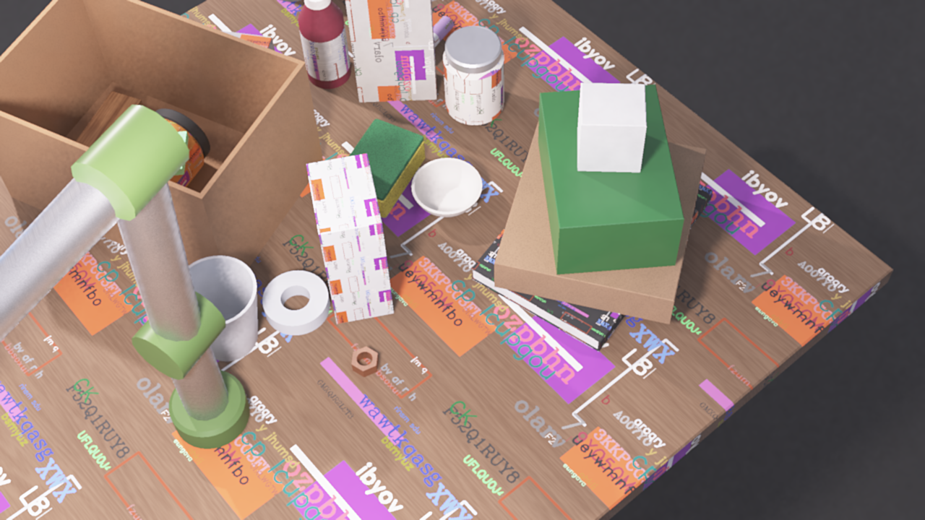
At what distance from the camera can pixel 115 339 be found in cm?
139.7

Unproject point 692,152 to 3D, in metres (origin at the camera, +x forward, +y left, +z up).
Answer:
(1.435, -0.252, 0.118)

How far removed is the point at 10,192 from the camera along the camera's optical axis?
1500 mm

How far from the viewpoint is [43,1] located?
254.8cm

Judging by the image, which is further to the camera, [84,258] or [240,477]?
[84,258]

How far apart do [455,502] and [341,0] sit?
0.71 meters

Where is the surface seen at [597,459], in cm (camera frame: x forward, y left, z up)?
(130.4, -13.5, -19.9)

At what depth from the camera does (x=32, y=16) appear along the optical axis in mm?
2527

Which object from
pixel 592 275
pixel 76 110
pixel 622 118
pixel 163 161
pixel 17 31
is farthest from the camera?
pixel 17 31

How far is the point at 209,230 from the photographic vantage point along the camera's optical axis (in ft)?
4.37

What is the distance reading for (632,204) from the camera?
1.29 metres

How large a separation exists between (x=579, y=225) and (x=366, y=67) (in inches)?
15.07

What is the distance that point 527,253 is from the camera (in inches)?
53.78

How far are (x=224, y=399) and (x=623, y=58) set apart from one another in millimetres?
656

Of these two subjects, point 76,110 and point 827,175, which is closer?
point 76,110

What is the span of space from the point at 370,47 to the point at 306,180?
6.63 inches

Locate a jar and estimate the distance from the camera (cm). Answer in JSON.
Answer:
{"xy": [474, 75], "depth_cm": 147.8}

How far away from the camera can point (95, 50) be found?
154.5 cm
